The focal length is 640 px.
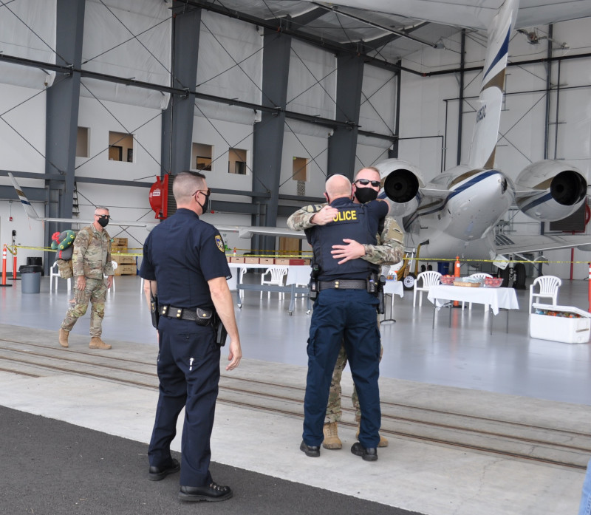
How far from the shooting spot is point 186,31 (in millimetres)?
23578

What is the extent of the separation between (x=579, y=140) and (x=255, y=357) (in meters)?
25.2

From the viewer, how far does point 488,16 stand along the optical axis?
14531mm

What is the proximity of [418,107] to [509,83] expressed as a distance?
15.5 feet

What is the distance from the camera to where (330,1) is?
40.3 feet

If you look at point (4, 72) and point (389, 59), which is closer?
point (4, 72)

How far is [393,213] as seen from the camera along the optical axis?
513 inches

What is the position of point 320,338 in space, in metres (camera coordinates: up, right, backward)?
(-0.52, 0.16, -4.11)

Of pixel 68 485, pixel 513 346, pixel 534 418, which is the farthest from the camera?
pixel 513 346

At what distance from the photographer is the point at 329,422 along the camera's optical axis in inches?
171

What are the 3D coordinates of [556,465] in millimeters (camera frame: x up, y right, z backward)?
(-1287, 1620, -3965)

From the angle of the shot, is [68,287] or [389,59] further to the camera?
[389,59]

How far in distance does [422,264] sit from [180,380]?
81.6 feet

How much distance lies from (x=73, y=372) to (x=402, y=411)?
3.30 m

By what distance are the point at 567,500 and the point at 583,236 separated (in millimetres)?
16485

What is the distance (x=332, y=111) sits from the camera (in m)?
30.1

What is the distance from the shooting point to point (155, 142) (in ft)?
80.1

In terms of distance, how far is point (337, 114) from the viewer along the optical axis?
3014 cm

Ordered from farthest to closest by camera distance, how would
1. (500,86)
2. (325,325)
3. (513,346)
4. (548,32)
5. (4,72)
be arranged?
(548,32), (4,72), (500,86), (513,346), (325,325)

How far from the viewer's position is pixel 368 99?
105 feet

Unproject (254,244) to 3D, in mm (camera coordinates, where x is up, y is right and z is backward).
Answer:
(575, -1772, -27625)

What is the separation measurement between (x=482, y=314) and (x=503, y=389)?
7326 mm

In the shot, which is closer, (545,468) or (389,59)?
(545,468)
